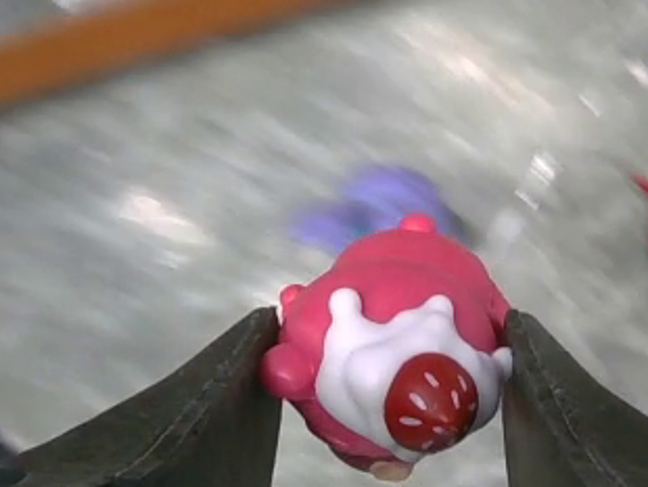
Where along the depth axis is the spot at x=337, y=423, counting from the camera?
=> Approx. 12 centimetres.
Estimate depth: the spot at x=88, y=49.
=> Approx. 31 centimetres.
Find the depth of the spot at x=5, y=17.
=> Approx. 35 centimetres.
Find the distance between the spot at x=442, y=404 and the camera.
=> Approx. 11 centimetres.
Estimate the distance from the camera to the spot at x=567, y=15.
=> Approx. 28 centimetres.
Give me the range from the camera to the spot at x=318, y=396.
=> Approx. 12 centimetres.
